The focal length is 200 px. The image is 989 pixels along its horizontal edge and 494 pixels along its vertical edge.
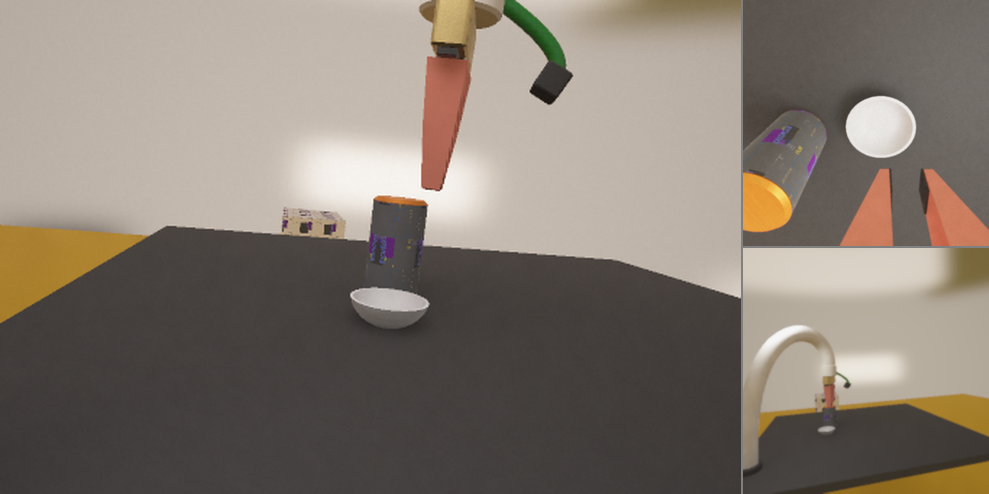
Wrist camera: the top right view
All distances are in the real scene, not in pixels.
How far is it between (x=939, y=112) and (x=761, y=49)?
0.216m

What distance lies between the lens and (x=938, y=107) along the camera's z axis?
0.242 meters

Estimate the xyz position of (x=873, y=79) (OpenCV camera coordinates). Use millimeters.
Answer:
(9, -50, 233)

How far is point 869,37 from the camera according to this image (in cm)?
21.3

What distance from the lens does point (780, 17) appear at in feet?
0.694

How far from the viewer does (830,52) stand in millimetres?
223

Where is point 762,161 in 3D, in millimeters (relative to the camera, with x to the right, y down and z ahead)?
(-82, 31, 166)

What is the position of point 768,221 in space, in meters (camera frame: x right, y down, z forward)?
(-0.080, 0.081, 0.171)

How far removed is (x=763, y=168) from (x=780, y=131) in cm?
5.3

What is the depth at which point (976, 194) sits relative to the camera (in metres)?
0.302

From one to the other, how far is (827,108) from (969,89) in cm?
17.3

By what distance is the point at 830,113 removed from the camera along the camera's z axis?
10.14 inches

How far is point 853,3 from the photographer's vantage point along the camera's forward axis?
200 millimetres

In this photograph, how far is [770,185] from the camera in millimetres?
155

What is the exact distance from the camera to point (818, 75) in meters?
0.236
